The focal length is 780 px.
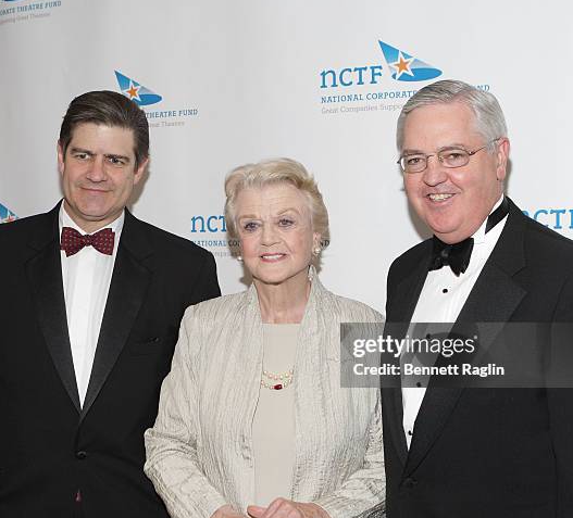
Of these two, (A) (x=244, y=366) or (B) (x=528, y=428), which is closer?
(B) (x=528, y=428)

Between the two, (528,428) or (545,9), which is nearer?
(528,428)

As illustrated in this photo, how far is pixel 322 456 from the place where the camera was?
2.29 metres

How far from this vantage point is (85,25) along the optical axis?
153 inches

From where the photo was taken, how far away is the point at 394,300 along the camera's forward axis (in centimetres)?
246

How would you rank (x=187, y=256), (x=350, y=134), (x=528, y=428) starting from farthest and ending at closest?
1. (x=350, y=134)
2. (x=187, y=256)
3. (x=528, y=428)

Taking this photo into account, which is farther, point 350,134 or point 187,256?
point 350,134

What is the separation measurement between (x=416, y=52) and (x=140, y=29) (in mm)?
1374

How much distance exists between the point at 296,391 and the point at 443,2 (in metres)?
1.73

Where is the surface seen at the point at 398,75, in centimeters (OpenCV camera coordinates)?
(46, -76, 324)

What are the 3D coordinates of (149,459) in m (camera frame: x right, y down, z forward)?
(-0.42, 0.62, 2.42)

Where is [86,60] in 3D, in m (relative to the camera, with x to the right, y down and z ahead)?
(-1.00, -0.99, 3.89)

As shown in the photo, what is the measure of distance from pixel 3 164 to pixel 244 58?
1.46 m

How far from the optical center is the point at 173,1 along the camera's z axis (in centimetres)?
367

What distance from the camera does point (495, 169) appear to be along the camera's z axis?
212 cm

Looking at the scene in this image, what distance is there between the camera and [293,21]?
135 inches

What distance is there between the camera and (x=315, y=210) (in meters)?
2.49

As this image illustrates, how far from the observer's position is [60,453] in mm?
2572

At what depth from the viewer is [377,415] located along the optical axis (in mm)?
2399

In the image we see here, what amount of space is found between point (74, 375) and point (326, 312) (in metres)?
0.85

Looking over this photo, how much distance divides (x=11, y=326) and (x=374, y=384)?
1.25 metres

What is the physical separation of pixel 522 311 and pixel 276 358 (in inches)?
32.0

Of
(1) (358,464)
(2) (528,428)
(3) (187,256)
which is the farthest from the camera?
(3) (187,256)
